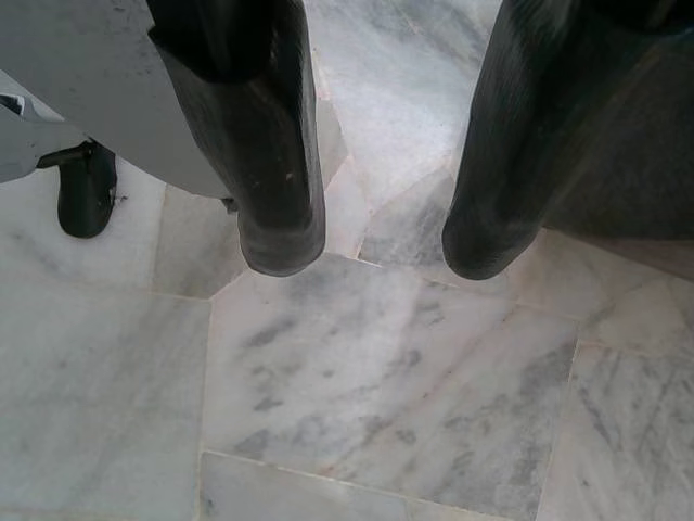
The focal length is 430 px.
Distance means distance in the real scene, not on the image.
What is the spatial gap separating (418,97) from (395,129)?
0.060 metres

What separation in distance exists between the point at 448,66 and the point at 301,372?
49.9cm

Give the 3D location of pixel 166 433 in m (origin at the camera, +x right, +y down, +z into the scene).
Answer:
(-0.257, 0.234, 0.602)

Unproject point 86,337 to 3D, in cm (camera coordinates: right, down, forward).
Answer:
(-36.5, 9.7, 59.4)

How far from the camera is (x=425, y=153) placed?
2.071ft

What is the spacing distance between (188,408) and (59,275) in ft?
0.842

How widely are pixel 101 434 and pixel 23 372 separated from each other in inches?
5.37

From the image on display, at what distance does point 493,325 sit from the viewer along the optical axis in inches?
25.31

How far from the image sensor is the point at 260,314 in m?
0.611

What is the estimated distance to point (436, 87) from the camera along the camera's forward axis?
24.93 inches

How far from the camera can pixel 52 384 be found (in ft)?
1.942

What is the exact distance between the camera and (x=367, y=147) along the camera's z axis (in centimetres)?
62.4

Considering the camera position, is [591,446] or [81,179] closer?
[81,179]

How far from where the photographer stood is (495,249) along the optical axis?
3.39 inches

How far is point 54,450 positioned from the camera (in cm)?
59.2

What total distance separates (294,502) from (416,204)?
46.4cm

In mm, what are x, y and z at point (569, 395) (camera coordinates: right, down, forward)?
(338, 197, 654)

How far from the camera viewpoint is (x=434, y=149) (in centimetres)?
63.2

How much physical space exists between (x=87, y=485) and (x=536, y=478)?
65.0cm
